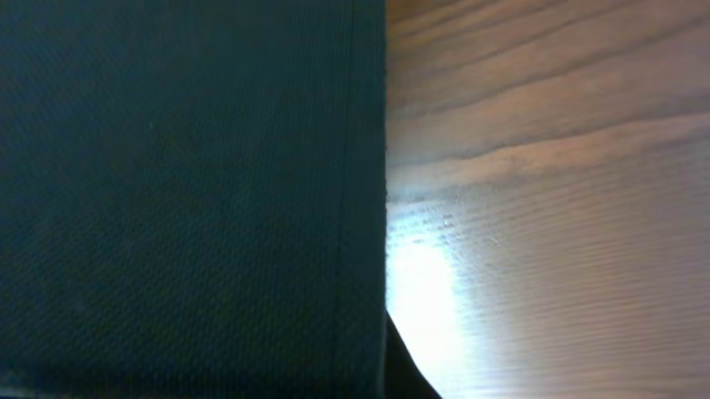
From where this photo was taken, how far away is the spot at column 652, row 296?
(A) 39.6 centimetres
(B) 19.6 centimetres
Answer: (B)
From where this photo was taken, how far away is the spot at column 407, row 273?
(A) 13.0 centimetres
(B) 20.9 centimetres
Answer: (B)
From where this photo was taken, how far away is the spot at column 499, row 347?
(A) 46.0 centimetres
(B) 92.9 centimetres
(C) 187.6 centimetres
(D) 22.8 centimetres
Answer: (D)
